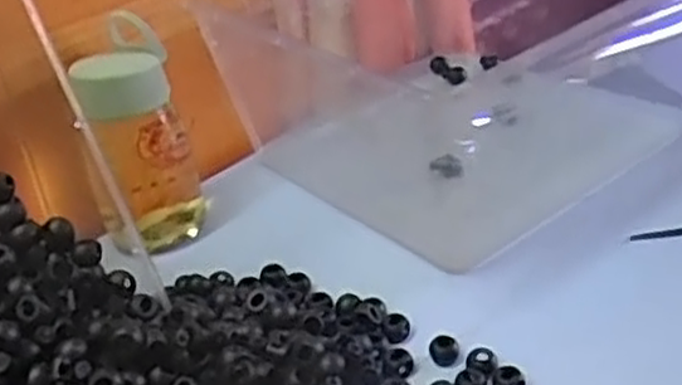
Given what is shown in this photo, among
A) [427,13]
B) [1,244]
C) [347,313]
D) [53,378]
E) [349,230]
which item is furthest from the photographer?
[427,13]

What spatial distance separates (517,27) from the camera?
54.40 inches

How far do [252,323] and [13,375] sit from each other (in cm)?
13.1

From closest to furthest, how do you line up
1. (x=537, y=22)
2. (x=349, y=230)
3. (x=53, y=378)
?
1. (x=53, y=378)
2. (x=349, y=230)
3. (x=537, y=22)

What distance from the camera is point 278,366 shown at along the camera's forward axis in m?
0.488

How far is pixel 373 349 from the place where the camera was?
0.516 meters

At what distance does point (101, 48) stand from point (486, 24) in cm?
80.0

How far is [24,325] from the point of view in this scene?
18.30 inches

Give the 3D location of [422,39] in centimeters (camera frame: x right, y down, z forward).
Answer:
(8.0, -15.1, 87.8)

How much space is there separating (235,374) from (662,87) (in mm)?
446

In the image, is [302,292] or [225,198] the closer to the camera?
[302,292]

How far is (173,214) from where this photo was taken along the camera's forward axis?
2.255 ft

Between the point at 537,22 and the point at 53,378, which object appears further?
the point at 537,22

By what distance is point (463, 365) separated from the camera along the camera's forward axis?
0.504 meters

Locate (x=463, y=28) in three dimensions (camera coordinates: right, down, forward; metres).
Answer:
(0.126, -0.169, 0.912)

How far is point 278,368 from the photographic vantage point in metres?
0.487

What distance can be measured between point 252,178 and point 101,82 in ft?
0.515

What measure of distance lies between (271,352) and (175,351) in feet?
0.170

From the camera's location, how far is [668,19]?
0.593m

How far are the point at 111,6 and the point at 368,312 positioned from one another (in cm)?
29.7

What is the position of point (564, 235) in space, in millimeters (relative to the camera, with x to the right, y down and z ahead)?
(150, 29, 591)

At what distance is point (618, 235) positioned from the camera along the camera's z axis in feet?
1.923

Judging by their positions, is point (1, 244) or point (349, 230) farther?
point (349, 230)
